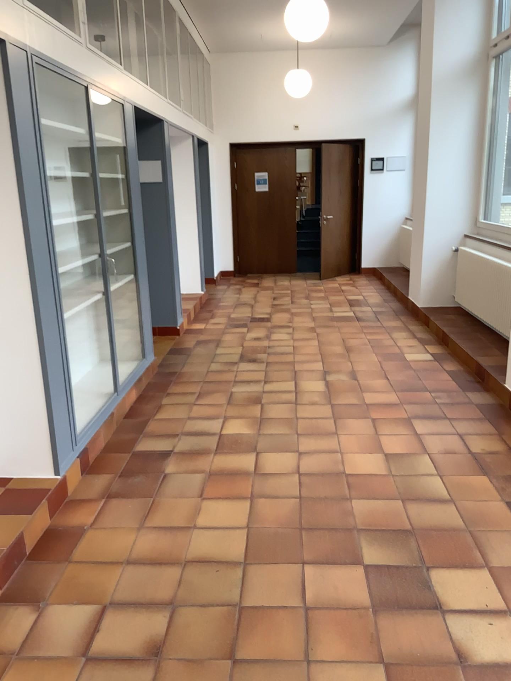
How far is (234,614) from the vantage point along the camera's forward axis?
207cm

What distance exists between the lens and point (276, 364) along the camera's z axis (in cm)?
483

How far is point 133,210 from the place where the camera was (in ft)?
15.0

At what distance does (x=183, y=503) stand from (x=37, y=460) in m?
0.79

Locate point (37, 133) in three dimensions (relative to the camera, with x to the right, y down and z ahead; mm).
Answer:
(-1020, -940, 2682)

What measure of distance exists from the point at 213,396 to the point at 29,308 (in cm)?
174

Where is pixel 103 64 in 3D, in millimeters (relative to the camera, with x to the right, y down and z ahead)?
(-977, -1746, 3703)

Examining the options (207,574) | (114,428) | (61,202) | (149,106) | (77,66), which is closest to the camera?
(207,574)

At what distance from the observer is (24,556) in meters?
2.41

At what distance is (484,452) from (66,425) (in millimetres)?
2306

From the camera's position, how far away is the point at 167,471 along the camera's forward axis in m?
3.13

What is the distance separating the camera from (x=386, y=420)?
12.1ft

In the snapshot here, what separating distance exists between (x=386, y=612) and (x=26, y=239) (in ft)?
7.21

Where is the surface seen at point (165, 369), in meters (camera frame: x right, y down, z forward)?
(-0.75, 0.31, 4.78)

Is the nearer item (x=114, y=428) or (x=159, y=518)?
(x=159, y=518)

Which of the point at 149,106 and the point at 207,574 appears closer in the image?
the point at 207,574

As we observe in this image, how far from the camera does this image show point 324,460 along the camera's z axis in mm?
3189

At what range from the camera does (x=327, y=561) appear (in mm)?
2344

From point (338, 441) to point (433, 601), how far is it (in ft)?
4.42

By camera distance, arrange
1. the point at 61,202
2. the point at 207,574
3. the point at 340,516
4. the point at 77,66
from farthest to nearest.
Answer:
the point at 61,202, the point at 77,66, the point at 340,516, the point at 207,574

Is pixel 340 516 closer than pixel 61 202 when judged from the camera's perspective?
Yes

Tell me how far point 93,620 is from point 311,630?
0.79 meters

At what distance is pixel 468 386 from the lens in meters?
4.26
